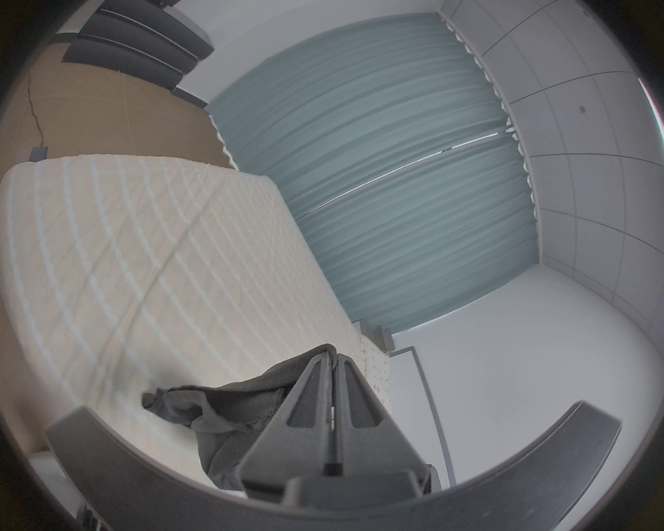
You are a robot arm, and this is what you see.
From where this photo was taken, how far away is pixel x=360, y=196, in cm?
152.6 centimetres
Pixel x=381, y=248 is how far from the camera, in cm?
167.7 centimetres
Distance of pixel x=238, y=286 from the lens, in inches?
21.4 inches
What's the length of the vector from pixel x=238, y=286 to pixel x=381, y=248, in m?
1.402 metres
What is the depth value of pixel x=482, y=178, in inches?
51.7 inches
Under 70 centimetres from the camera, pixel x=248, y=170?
no
